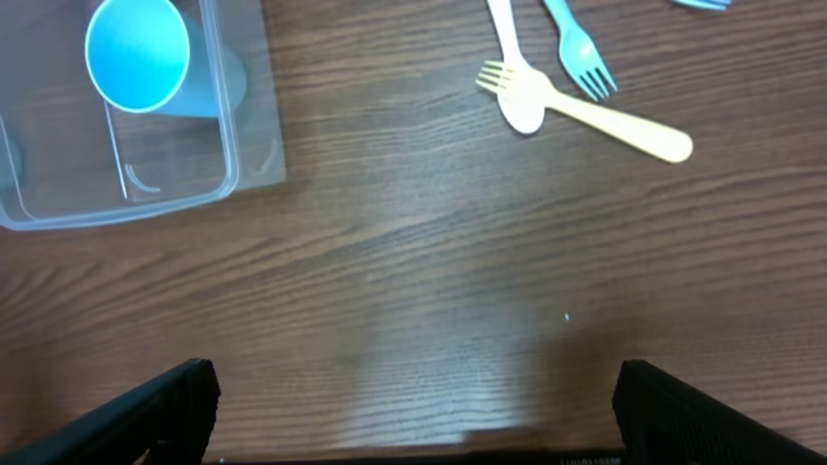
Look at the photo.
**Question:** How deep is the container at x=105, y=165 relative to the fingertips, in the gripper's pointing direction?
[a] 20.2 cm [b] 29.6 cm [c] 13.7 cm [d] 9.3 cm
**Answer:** [b]

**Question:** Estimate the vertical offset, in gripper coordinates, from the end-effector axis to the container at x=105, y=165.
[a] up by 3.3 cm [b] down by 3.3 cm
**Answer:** [b]

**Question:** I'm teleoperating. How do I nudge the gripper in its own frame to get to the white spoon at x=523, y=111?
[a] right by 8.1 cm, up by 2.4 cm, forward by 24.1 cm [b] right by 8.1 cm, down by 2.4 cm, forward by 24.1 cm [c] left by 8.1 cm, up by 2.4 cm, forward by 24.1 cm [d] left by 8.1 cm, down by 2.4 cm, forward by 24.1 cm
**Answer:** [a]

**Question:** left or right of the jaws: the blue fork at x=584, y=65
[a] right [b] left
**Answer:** [a]

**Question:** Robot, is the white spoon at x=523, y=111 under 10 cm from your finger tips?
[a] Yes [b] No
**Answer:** [b]

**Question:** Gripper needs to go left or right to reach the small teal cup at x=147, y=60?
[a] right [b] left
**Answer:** [b]

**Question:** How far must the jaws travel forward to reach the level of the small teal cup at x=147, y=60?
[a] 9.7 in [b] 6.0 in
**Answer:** [a]

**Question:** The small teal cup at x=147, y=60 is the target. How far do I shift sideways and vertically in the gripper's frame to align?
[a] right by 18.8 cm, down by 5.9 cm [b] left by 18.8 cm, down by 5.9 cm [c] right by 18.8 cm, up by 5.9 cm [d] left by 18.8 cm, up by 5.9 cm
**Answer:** [d]

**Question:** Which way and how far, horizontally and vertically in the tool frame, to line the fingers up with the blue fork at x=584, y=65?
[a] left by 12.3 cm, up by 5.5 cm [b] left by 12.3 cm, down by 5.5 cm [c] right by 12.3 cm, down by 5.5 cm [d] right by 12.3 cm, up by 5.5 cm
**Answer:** [d]

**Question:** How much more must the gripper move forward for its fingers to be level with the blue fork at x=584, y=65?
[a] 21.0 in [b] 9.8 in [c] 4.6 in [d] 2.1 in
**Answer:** [b]

